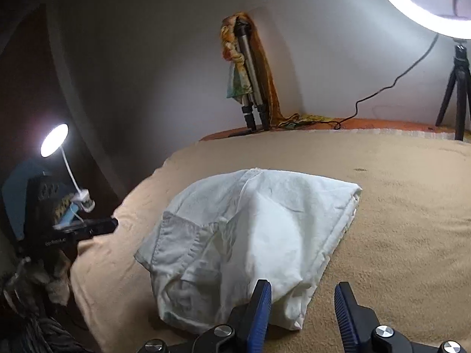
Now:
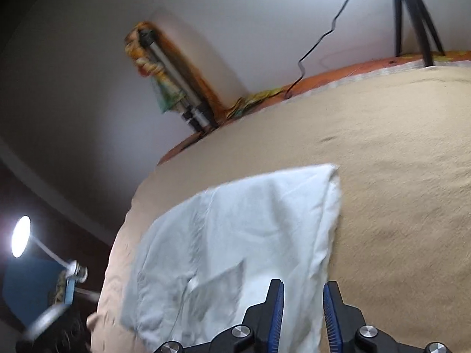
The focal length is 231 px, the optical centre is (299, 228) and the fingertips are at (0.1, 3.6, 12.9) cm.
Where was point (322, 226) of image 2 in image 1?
[339, 223]
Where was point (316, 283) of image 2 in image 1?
[324, 260]
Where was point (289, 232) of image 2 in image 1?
[314, 216]
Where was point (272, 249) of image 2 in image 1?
[297, 222]
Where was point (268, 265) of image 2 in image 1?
[290, 233]
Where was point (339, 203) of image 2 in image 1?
[354, 214]
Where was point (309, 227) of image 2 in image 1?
[330, 219]
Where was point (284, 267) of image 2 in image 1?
[303, 237]
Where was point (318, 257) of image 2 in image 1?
[331, 242]
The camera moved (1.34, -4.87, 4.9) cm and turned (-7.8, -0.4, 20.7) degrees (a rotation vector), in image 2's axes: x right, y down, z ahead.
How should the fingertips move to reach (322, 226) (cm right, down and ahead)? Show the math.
In image 1: (339, 223)
Lens distortion: small
Without the rotation = (339, 223) rotated by (7.8, 0.4, -20.7) degrees = (331, 177)
Shift in y = 177 - 226 = -49 px
Pixels from centre = 177 - 228 = -51 px
Depth = (focal length * move down - pixels from centre * move ahead) / shift = (231 * (-4.87) - (-51) * 4.9) / (-49) = (-1124.97 - (-249.9)) / (-49) = -875.07 / (-49) = 17.9 cm
Right of the camera = (x - centre x) * depth / focal length = (322 - 299) * 17.9 / 231 = 1.8 cm
Down from the camera = (y - centre y) * depth / focal length = (226 - 228) * 17.9 / 231 = -0.2 cm
From the fingertips = (right, down, depth) - fingertips = (1.8, -0.2, 17.9) - (0.1, 3.6, 12.9) = (1.7, -3.8, 5.0) cm
If I closed now, would that point be between the fingertips? no
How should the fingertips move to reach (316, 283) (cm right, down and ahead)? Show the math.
In image 1: (324, 260)
Lens distortion: small
Without the rotation = (324, 260) rotated by (7.8, 0.4, -20.7) degrees = (329, 218)
Shift in y = 218 - 283 = -65 px
Pixels from centre = 218 - 228 = -10 px
Depth = (focal length * move down - pixels from centre * move ahead) / shift = (231 * (-4.87) - (-10) * 4.9) / (-65) = (-1124.97 - (-49)) / (-65) = -1075.97 / (-65) = 16.6 cm
Right of the camera = (x - centre x) * depth / focal length = (316 - 299) * 16.6 / 231 = 1.2 cm
Down from the camera = (y - centre y) * depth / focal length = (283 - 228) * 16.6 / 231 = 4.0 cm
From the fingertips = (right, down, depth) - fingertips = (1.2, 4.0, 16.6) - (0.1, 3.6, 12.9) = (1.1, 0.4, 3.7) cm
If I closed now, would that point be between the fingertips? no
